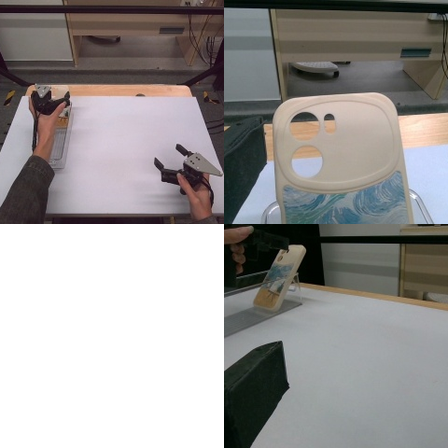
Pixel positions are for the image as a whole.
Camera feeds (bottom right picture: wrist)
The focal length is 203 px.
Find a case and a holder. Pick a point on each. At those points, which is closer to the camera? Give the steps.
Case: at (280, 277), depth: about 44.1 cm
Holder: at (224, 324), depth: about 39.5 cm
Depths: 39.5 < 44.1
Closer: holder
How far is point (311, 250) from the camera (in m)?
1.537
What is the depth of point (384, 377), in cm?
24.5
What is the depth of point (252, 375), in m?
0.067
